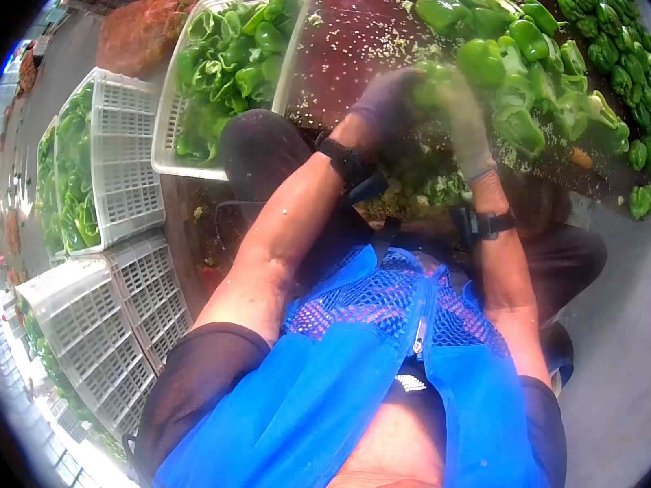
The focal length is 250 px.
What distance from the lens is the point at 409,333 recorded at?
19.9cm

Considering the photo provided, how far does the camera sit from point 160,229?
0.672 m

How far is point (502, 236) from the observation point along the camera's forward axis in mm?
257

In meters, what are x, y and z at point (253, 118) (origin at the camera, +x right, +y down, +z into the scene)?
(-0.097, -0.161, 0.287)

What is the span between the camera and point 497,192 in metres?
0.255

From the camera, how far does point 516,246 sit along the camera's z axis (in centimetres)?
24.8

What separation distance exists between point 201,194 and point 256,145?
607mm

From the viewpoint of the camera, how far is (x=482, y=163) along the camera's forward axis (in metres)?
0.258

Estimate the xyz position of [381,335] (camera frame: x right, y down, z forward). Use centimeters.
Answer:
(4.4, 7.4, 19.0)

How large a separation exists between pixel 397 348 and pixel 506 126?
410 mm

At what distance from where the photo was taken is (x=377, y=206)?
2.117ft

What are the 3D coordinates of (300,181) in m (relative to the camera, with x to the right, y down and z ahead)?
(-0.031, -0.074, 0.291)

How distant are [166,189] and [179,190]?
0.179 ft

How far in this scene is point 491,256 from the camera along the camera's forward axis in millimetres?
275

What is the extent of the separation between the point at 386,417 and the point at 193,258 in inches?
32.63

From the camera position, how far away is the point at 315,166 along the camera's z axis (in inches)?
11.34
